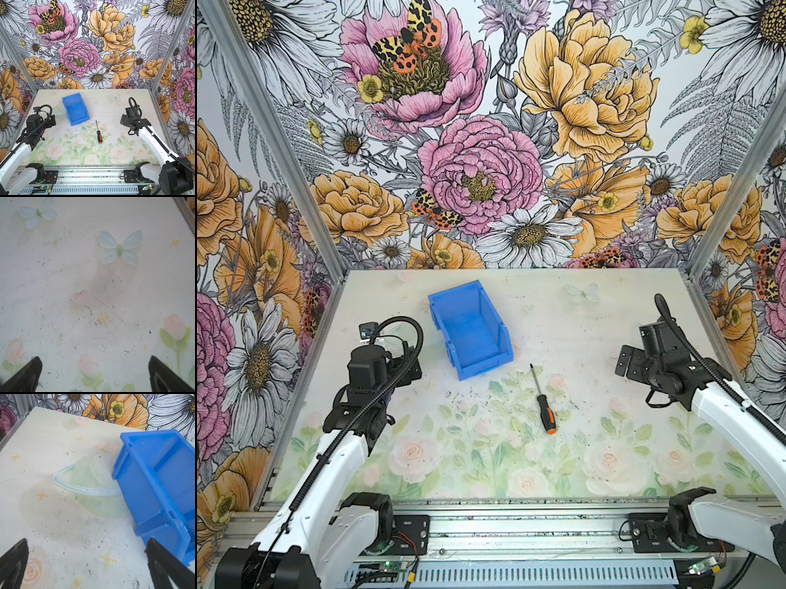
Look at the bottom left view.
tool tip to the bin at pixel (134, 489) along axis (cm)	16
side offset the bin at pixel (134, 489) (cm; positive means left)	-10
